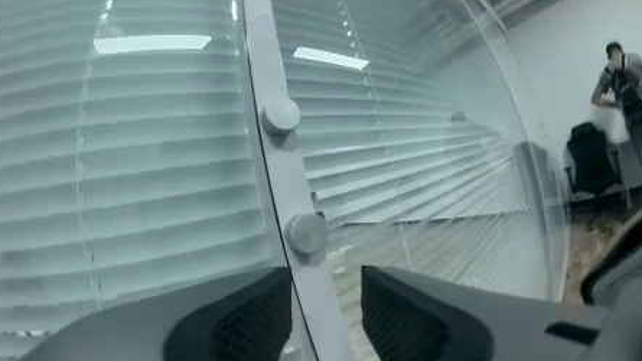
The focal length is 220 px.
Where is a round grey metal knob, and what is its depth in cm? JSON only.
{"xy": [306, 230], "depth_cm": 15.4}
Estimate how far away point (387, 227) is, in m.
0.25
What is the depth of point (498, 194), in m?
0.46
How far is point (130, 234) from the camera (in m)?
0.13
